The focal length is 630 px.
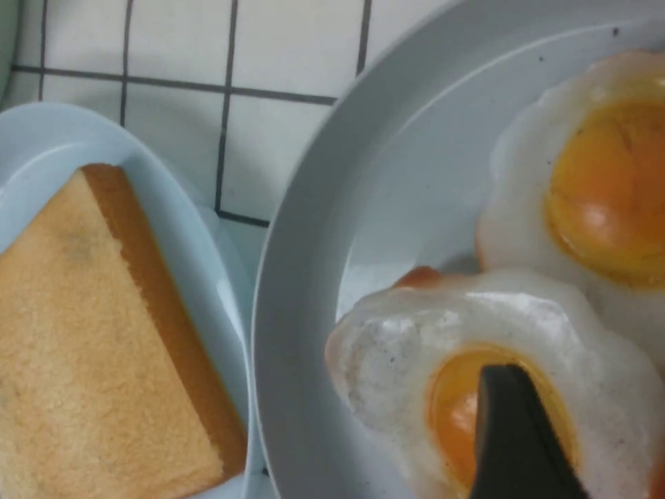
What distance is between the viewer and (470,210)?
160mm

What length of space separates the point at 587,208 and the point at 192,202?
0.375ft

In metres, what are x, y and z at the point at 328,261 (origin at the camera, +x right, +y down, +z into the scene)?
(-0.001, 0.004, 0.183)

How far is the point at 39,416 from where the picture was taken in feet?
0.78

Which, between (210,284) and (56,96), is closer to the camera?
(210,284)

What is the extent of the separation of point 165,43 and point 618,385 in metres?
0.18

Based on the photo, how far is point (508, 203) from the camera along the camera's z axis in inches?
5.96

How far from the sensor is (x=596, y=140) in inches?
5.45

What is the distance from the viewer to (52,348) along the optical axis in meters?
0.23

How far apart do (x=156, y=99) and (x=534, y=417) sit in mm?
179

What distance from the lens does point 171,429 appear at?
0.20m

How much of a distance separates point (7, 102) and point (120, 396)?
13.6 centimetres

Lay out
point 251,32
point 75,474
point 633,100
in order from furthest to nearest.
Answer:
point 75,474
point 251,32
point 633,100

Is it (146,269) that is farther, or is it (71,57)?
(71,57)

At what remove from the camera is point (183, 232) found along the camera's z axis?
0.706ft

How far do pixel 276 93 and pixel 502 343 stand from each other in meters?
0.10

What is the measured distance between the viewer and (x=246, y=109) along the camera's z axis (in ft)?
0.67

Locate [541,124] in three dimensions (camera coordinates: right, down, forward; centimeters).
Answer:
(5.0, -3.0, 14.9)

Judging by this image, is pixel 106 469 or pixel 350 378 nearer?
pixel 350 378

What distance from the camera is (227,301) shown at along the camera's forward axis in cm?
20.7

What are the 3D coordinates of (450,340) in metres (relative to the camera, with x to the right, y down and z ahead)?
(0.030, 0.023, 0.156)

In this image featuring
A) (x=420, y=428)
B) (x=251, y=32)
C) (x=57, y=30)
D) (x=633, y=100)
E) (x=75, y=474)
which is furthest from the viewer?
(x=57, y=30)

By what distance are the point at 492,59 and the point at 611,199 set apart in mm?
45
